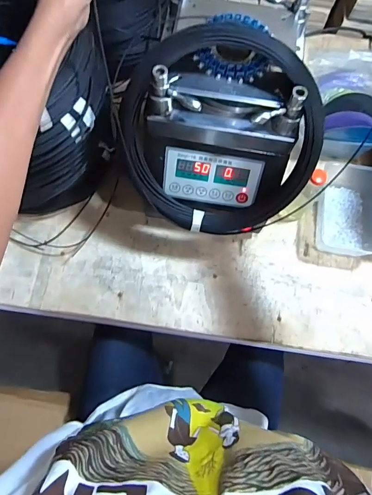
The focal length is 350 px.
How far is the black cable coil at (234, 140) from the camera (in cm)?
50.2
